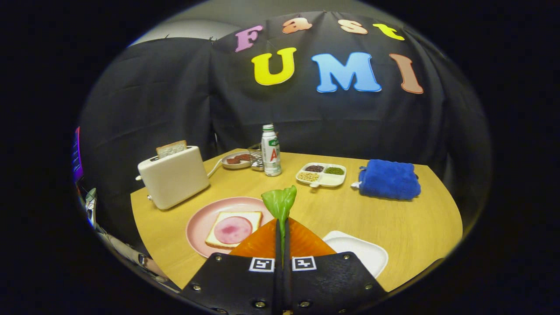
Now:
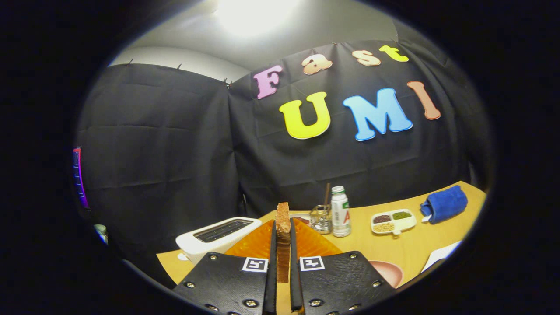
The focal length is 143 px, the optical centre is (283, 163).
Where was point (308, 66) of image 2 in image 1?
[288, 27]
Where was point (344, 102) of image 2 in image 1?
[313, 58]
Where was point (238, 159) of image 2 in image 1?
[212, 103]
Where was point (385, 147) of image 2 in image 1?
[346, 103]
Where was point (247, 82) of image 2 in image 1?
[229, 38]
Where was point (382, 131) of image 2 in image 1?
[345, 87]
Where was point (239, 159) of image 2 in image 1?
[213, 103]
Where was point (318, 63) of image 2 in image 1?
[298, 25]
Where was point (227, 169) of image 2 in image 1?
[200, 112]
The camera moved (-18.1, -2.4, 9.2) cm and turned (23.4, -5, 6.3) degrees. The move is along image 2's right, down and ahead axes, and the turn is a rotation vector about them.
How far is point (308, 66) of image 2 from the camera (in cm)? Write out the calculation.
Same point in image 1: (288, 27)
Lens distortion: too large to triangulate
Depth by eye ≈ 81.8 cm
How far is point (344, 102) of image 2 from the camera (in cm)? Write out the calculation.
Same point in image 1: (313, 58)
Lens distortion: too large to triangulate
Depth by eye ≈ 70.5 cm
